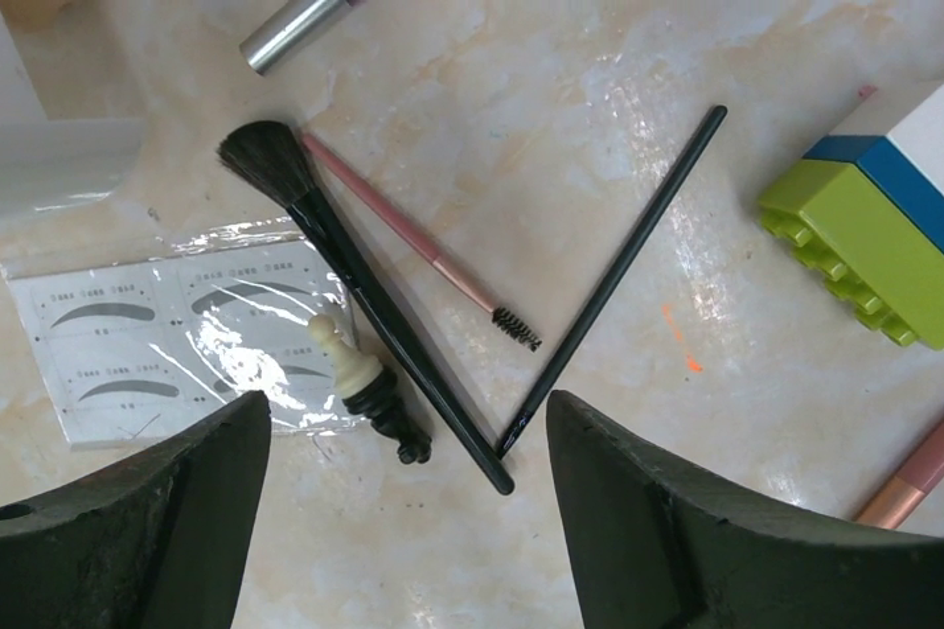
### If the arm slides the blue block seen at 873,152 to the left in the image, does that move it toward or away from the thin black brush seen at 261,155?
toward

### When laying out callouts, which side of the thin black brush seen at 261,155, left or right, is farther from the gripper?
left

